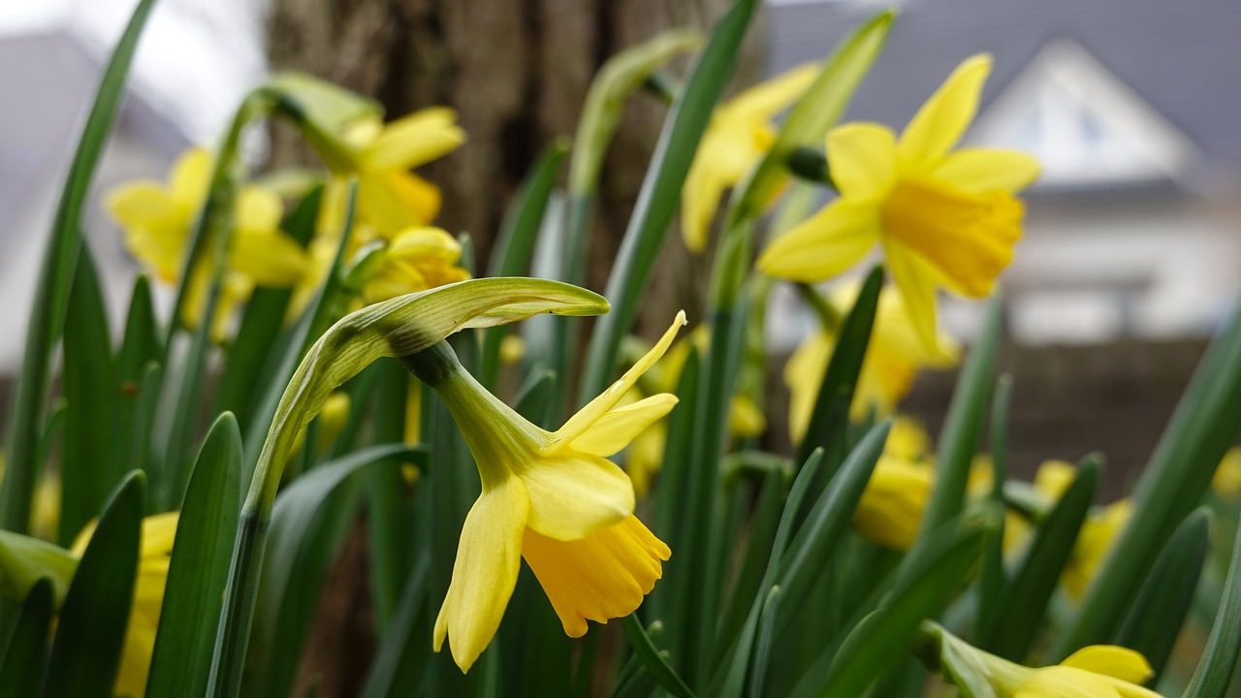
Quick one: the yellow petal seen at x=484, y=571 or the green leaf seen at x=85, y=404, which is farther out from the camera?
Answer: green leaf
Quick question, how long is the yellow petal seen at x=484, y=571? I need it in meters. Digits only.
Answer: 0.029
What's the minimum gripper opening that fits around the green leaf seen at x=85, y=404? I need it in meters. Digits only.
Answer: 0.011
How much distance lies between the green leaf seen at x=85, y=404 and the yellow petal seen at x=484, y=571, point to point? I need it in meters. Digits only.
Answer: 0.156
